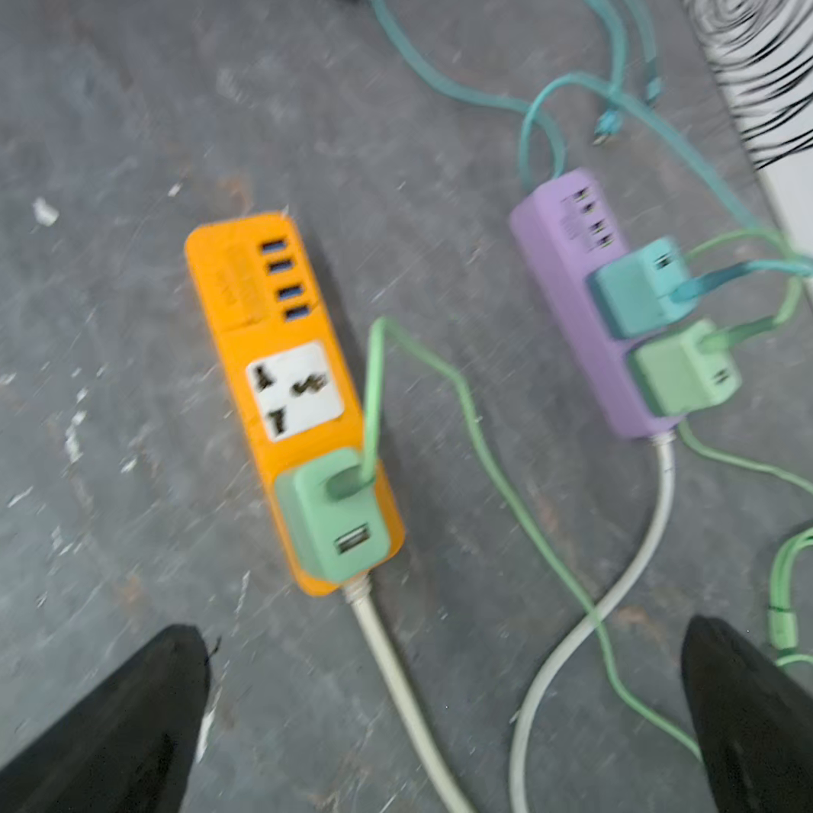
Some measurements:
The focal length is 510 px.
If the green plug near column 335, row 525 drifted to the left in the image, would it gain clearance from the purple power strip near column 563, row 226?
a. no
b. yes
b
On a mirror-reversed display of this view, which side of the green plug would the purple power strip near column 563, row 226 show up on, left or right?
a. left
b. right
a
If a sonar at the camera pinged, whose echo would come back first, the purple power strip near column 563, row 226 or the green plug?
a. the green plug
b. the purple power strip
a
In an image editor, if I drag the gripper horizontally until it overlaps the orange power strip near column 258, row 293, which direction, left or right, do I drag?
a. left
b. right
a
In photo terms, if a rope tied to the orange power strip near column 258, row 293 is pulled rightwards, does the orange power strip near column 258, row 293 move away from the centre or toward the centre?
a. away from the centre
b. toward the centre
b
